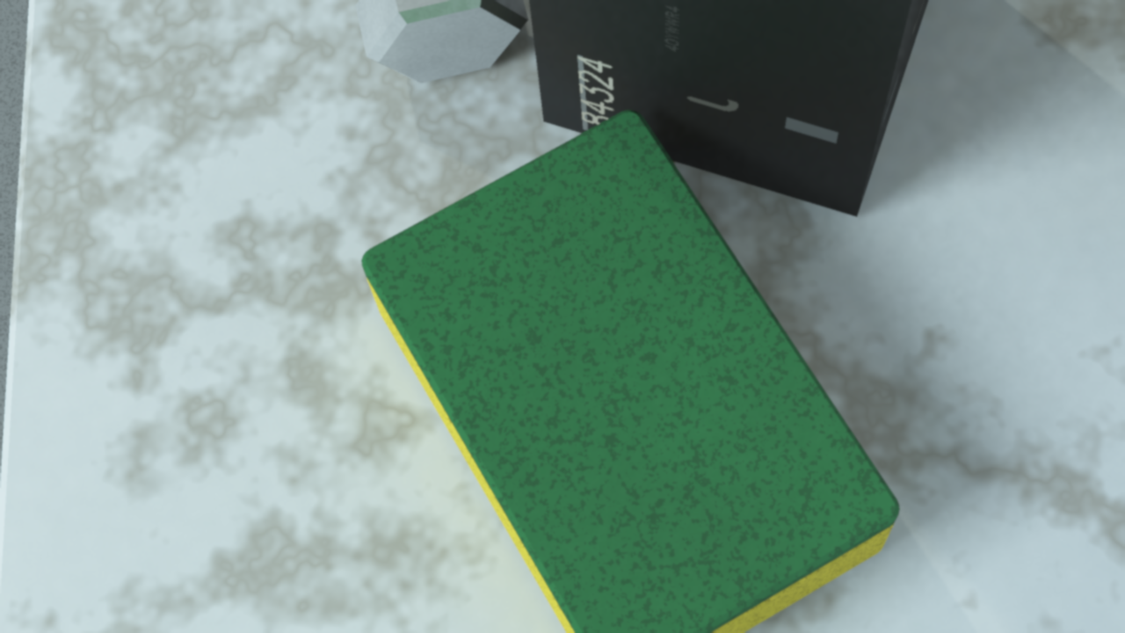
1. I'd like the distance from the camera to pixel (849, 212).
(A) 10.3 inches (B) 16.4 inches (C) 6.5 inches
B
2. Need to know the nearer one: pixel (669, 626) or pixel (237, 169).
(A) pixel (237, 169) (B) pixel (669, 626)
B
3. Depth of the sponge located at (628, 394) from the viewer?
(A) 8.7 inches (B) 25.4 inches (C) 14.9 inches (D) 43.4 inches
C
